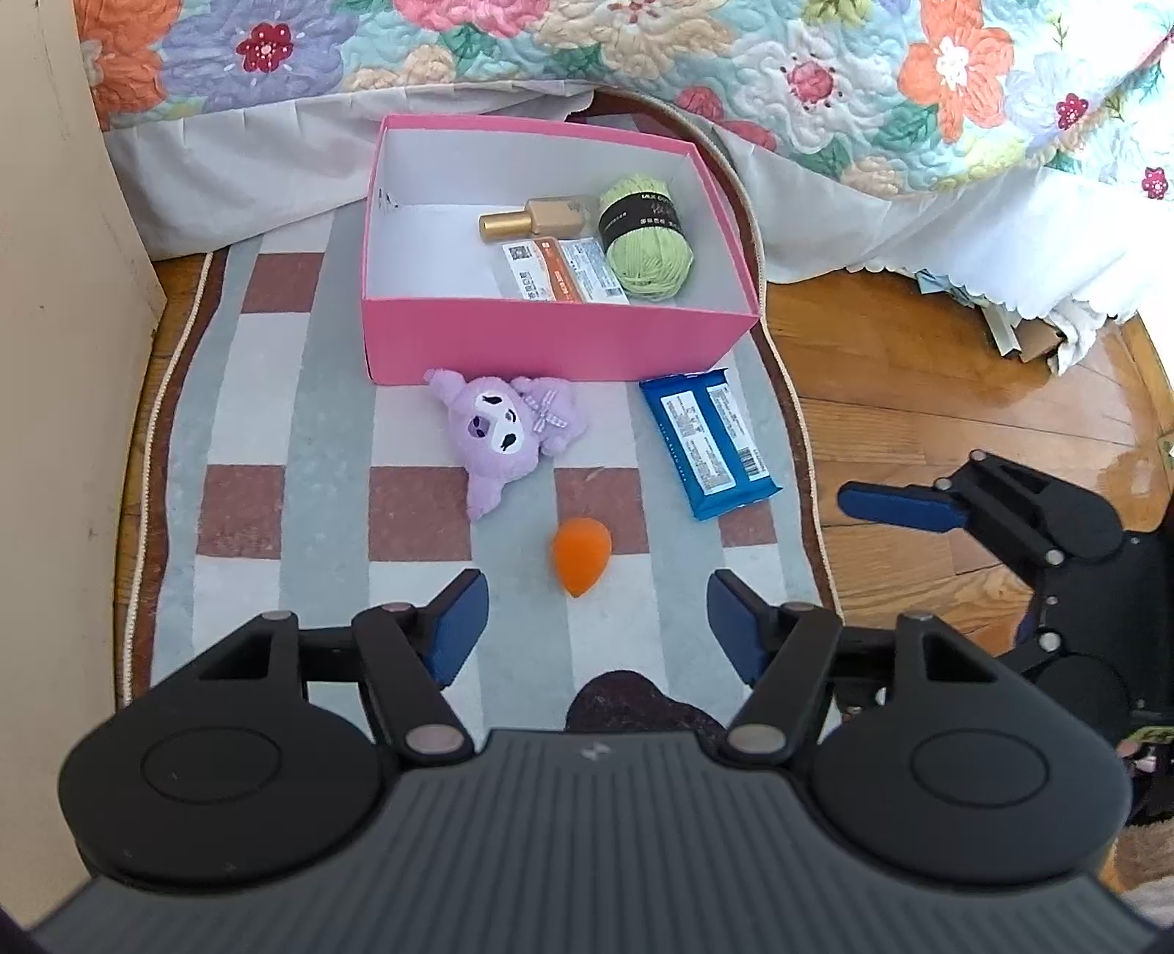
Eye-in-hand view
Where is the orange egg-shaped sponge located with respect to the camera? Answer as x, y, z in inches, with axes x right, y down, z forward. [-0.3, 2.7, 14.2]
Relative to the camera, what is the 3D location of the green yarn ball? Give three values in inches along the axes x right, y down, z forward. [1.9, -7.0, 17.4]
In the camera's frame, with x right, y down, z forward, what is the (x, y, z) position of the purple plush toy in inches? [-2.4, -0.6, 14.7]
